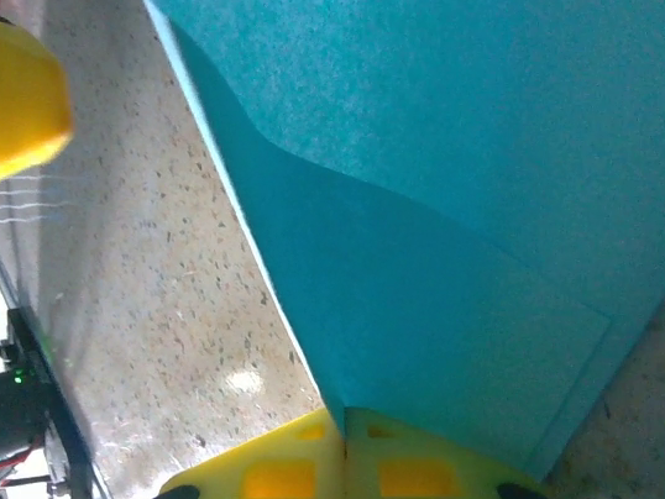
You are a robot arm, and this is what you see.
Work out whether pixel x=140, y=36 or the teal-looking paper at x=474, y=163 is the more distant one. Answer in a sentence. For pixel x=140, y=36 versus the teal-looking paper at x=474, y=163, the deeper object is pixel x=140, y=36.
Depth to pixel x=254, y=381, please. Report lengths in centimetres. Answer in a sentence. Pixel x=254, y=381 has a depth from the camera of 13.8 cm.
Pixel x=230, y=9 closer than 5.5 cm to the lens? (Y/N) N
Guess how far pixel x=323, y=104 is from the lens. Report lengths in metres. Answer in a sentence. Pixel x=323, y=104 sits 0.098 m from the camera.
